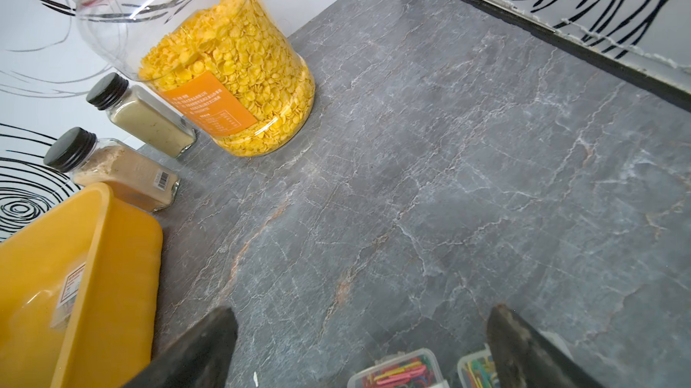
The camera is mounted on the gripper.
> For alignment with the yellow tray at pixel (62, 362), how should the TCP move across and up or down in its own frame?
left 18.9 centimetres, down 8.6 centimetres
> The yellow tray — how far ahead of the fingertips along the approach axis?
3.1 centimetres
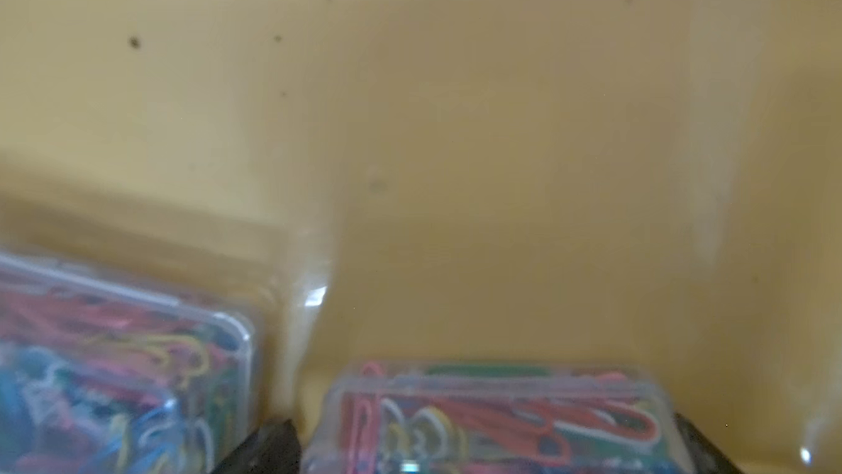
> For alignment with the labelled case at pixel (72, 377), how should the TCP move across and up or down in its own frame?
left 7.4 centimetres, up 2.7 centimetres
